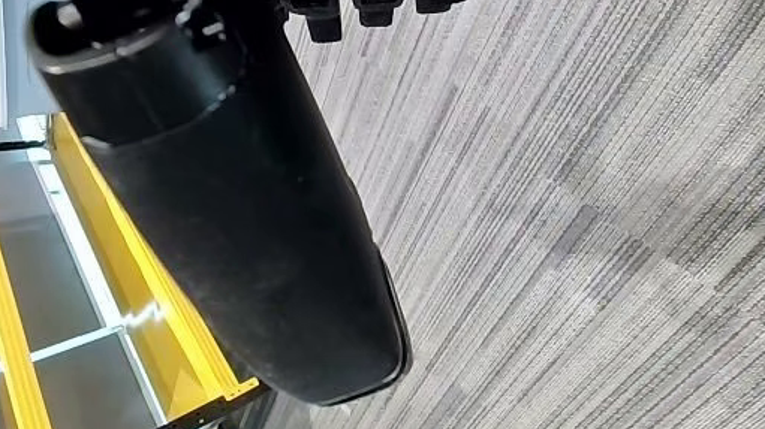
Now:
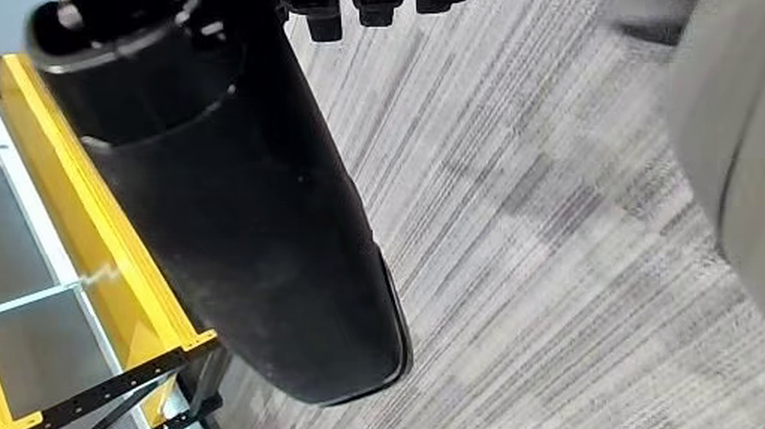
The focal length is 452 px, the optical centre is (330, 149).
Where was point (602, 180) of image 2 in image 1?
[650, 233]
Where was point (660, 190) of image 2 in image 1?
[713, 245]
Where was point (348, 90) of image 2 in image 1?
[384, 140]
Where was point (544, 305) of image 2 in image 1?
[596, 362]
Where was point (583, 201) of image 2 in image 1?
[631, 254]
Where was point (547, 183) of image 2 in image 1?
[592, 235]
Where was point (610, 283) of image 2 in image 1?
[665, 340]
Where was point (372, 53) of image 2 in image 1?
[406, 106]
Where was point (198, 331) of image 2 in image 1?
[239, 380]
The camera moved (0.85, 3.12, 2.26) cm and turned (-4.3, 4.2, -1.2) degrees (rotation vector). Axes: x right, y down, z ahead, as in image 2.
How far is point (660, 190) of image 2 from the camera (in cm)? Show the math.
Match in image 1: (713, 245)
Lens distortion: small
With the camera's turn undone = (713, 245) rotated by (4.3, -4.2, 1.2) degrees = (653, 213)
Disparity in y = 213 - 190 = 23 px
Pixels from centre = 213 - 149 = 64 px
Depth = (focal length × move down - pixels from centre × move ahead) / disparity = (452 × 3.12 - 64 × 2.26) / 23 = (1410.24 - 144.64) / 23 = 1265.6 / 23 = 55.0 cm
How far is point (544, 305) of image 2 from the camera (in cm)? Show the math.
Match in image 1: (596, 362)
Lens distortion: small
With the camera's turn undone = (596, 362) rotated by (4.3, -4.2, 1.2) degrees = (542, 320)
Disparity in y = 320 - 305 = 15 px
Pixels from centre = 320 - 149 = 171 px
Depth = (focal length × move down - pixels from centre × move ahead) / disparity = (452 × 3.12 - 171 × 2.26) / 15 = (1410.24 - 386.46) / 15 = 1023.78 / 15 = 68.3 cm
